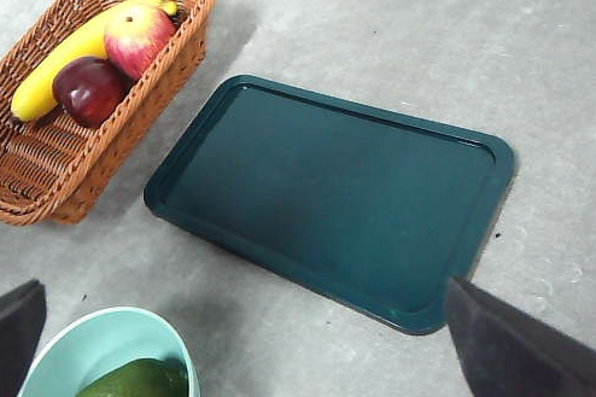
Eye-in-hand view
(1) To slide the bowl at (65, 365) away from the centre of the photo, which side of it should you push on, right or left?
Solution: right
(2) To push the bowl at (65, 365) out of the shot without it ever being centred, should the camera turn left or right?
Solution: right
